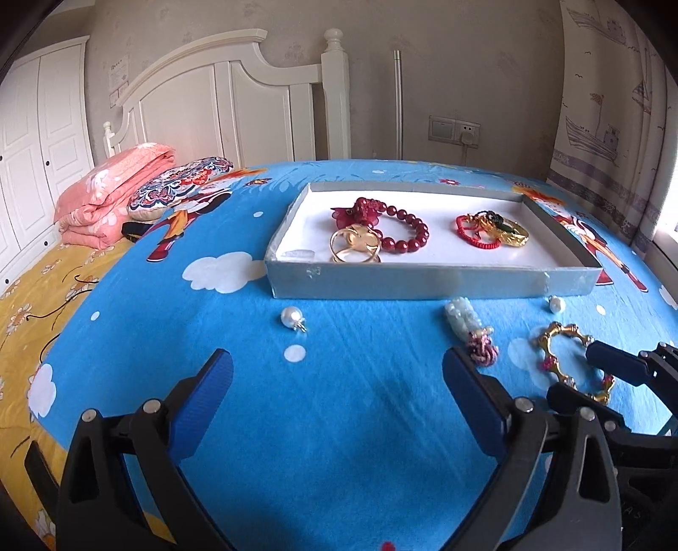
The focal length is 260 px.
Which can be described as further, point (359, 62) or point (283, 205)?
point (359, 62)

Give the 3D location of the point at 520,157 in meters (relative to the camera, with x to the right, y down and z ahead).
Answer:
(0.624, -0.415, 0.665)

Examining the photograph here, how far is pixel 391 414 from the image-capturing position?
0.376ft

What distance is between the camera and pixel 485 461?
0.09 m

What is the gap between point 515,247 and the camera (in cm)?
22.3

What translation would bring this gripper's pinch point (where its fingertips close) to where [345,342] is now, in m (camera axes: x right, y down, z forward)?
(0.005, 0.003, 0.023)

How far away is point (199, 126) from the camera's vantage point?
2.791 feet

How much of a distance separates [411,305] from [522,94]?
90.7 centimetres

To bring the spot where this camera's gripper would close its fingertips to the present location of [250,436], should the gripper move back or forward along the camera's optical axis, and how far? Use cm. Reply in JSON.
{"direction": "back", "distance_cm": 2.4}

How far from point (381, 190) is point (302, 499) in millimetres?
301

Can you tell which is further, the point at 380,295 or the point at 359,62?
the point at 359,62

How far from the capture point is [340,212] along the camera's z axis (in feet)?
0.80

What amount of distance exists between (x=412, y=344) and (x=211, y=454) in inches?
5.03

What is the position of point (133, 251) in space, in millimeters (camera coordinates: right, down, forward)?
(-269, -35, 265)

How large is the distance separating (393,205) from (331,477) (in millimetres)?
272

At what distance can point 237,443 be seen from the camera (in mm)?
103

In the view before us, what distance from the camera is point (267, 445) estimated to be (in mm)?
103

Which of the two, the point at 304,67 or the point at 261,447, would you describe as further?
the point at 304,67

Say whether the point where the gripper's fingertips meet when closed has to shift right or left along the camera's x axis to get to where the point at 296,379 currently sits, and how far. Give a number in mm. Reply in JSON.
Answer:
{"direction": "left", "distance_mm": 22}

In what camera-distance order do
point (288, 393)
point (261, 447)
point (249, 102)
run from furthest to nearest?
1. point (249, 102)
2. point (288, 393)
3. point (261, 447)

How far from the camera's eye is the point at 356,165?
47.1cm

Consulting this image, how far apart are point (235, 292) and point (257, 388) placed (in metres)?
0.09

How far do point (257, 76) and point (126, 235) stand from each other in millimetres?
724

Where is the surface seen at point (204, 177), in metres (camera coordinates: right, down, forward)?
(-0.366, -0.278, 0.609)

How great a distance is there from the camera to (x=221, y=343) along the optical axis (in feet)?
0.50

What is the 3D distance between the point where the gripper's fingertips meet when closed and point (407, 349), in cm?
4.4

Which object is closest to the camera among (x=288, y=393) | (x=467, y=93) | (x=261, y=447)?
(x=261, y=447)
